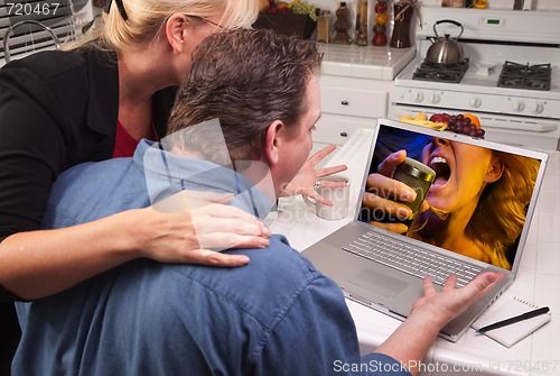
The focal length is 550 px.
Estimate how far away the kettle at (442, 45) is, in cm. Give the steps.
Edge pixels: (445, 19), (445, 64)
True size parallel to the image plane ≈ 25.5 cm
Apparent size = 64 - 19 = 45 px
Distance = focal length * true size / apparent size = 550 * 25.5 / 45 = 311.7 cm
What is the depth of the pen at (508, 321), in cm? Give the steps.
Edge pixels: (476, 331), (549, 308)
True size parallel to the image plane ≈ 14.5 cm
Apparent size = sqrt((549 - 476)^2 + (331 - 308)^2) = 77 px
Distance = focal length * true size / apparent size = 550 * 14.5 / 77 = 103.6 cm
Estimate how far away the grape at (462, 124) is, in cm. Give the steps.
Edge pixels: (433, 119), (484, 131)
True size parallel to the image plane ≈ 14.3 cm
Apparent size = sqrt((484 - 433)^2 + (131 - 119)^2) = 52 px
Distance = focal length * true size / apparent size = 550 * 14.3 / 52 = 151.2 cm
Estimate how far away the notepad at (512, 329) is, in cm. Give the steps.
Edge pixels: (472, 327), (550, 309)
True size parallel to the image plane ≈ 15.0 cm
Apparent size = sqrt((550 - 472)^2 + (327 - 309)^2) = 80 px
Distance = focal length * true size / apparent size = 550 * 15.0 / 80 = 103.1 cm
